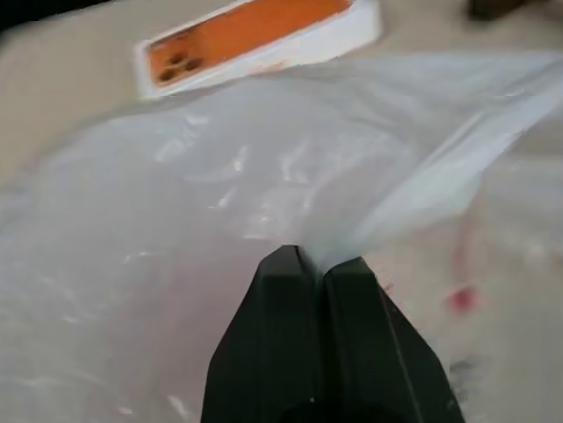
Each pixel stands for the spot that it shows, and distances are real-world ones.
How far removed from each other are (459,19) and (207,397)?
334 mm

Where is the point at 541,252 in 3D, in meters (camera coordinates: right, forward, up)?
(0.109, 0.195, -0.017)

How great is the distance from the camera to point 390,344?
0.211 ft

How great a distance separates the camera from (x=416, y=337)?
68 millimetres

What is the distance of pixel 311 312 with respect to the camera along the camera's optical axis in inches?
2.72

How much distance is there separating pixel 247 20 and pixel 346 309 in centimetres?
33.5

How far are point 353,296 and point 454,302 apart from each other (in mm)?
132

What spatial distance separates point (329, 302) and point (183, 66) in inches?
11.94

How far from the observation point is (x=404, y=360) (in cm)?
6.3

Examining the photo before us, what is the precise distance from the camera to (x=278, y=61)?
0.324 meters

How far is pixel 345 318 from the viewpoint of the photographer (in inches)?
2.69

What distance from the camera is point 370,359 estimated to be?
0.062m

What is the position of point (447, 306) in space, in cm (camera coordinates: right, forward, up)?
(6.7, 18.9, -3.9)

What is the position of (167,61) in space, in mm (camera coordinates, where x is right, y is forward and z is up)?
(-87, 351, 114)

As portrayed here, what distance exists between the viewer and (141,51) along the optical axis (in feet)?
1.226

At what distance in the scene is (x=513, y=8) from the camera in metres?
0.309
